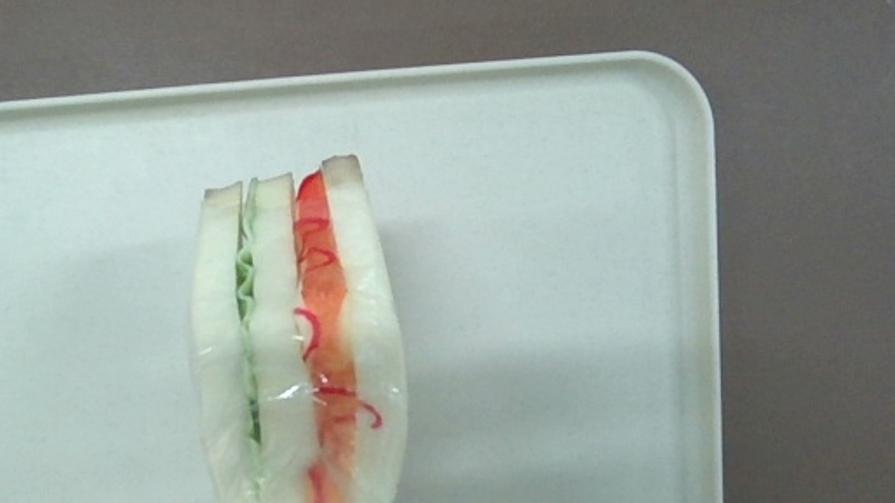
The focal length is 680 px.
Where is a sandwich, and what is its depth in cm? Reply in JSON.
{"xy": [296, 382], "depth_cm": 13.5}
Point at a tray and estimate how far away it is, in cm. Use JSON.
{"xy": [2, 345], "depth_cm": 27.7}
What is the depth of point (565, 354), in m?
0.294
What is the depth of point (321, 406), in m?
0.136
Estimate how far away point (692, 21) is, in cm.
28.2
